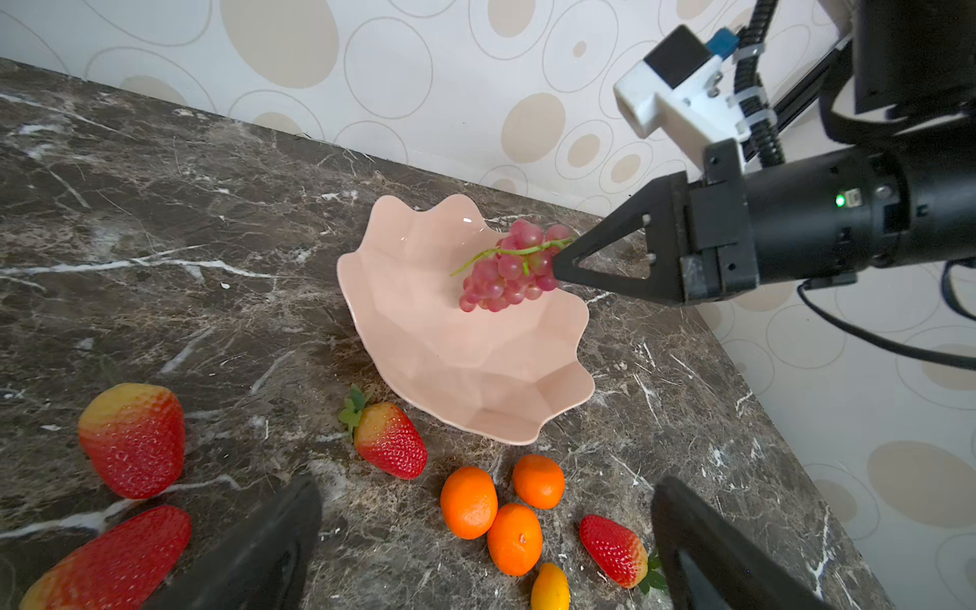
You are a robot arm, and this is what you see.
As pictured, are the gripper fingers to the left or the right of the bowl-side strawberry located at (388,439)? Right
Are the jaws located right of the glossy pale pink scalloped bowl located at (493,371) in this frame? No
